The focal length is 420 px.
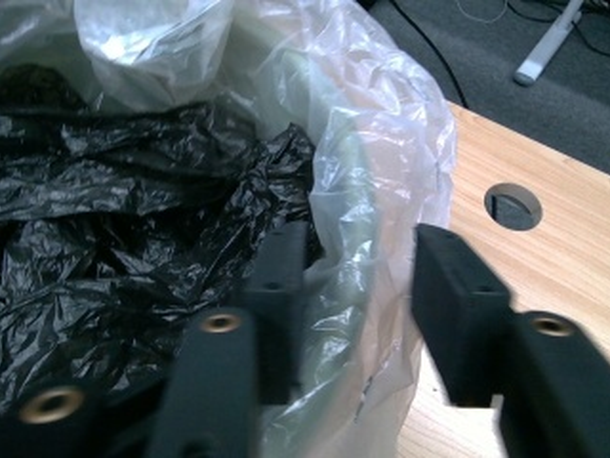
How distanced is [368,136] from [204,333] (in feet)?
0.246

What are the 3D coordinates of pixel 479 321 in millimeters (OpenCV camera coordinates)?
(30, 16, 70)

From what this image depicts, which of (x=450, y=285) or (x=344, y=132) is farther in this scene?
(x=344, y=132)

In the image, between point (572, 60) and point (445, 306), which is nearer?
point (445, 306)

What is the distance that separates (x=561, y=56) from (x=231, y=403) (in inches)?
68.86

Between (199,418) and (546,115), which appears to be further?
(546,115)

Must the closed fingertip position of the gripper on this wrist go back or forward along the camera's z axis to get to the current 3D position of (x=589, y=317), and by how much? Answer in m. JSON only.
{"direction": "forward", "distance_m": 0.188}

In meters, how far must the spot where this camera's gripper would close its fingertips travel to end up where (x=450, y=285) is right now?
0.039

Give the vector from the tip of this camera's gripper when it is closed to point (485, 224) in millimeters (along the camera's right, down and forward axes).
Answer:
(137, -10, 229)

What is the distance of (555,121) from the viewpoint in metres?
1.250

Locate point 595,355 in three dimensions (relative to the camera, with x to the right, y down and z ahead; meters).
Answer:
(0.043, 0.019, 0.059)

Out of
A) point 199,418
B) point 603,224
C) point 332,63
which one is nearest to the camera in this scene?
point 199,418

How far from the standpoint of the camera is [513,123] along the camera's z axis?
1.249m

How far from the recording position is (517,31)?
1.478m

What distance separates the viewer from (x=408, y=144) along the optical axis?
0.390 ft

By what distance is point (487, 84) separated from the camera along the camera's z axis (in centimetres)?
133.7

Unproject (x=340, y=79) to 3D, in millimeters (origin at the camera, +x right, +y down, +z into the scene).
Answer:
(13, -53, 147)

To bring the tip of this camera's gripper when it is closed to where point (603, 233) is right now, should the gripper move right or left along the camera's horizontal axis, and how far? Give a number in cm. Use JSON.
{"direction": "right", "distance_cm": 23.7}

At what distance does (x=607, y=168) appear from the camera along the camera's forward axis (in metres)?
1.153

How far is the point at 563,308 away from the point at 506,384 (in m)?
0.286

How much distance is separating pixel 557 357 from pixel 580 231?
33.8cm

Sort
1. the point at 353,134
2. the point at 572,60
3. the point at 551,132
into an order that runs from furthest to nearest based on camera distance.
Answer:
the point at 572,60, the point at 551,132, the point at 353,134

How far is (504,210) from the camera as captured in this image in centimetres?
34.7

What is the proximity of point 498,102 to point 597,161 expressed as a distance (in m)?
0.340

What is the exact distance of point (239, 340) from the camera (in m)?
0.064

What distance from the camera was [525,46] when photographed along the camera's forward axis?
1.436m

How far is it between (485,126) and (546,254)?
14.0 cm
